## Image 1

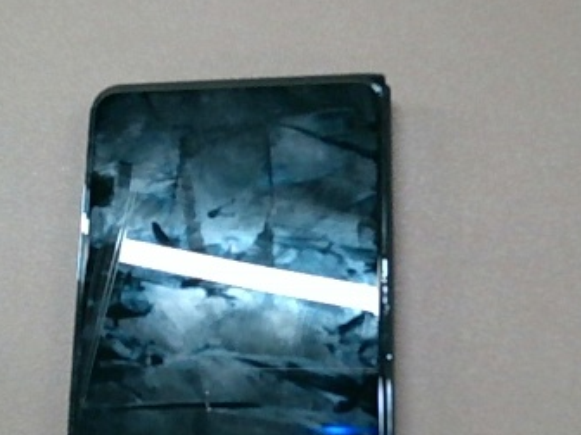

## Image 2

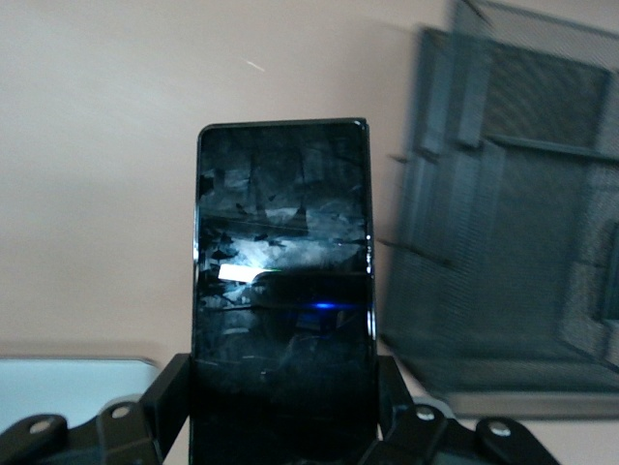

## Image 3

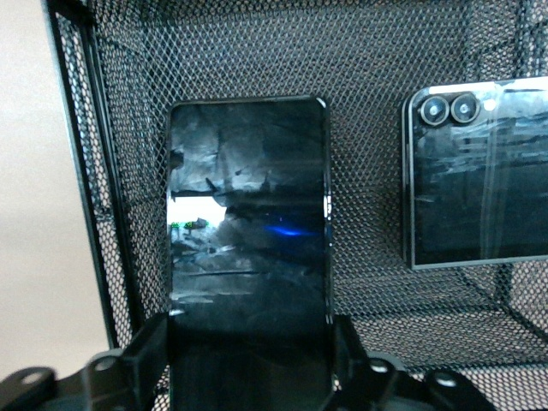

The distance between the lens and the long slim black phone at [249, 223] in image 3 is 14.6 centimetres.
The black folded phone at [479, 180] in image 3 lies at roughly 14.7 centimetres from the camera.
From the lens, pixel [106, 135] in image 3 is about 15.2 centimetres away.
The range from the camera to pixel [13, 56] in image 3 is 26.8 centimetres.
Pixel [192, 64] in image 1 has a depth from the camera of 17.6 centimetres.
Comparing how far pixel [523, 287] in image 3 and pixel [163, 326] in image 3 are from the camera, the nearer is pixel [163, 326] in image 3.
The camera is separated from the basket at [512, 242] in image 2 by 42.5 centimetres.
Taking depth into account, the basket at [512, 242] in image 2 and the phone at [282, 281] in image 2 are 36.5 centimetres apart.
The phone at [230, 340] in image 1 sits 14.6 centimetres from the camera.
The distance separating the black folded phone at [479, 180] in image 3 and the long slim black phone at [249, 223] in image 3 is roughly 10.5 centimetres.
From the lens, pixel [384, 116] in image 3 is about 27.3 centimetres away.
